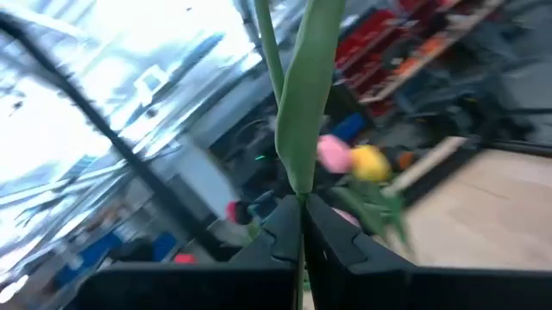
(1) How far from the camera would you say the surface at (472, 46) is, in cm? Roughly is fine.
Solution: 365 centimetres from the camera.
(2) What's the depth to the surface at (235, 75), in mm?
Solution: The depth is 4338 millimetres.
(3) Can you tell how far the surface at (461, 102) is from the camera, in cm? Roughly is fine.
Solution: About 201 centimetres.
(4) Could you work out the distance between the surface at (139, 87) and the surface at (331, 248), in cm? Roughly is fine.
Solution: It comes to 437 centimetres.
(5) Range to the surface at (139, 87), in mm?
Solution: Its depth is about 3845 millimetres.
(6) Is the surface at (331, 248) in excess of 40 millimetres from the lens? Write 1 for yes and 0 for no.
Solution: 1
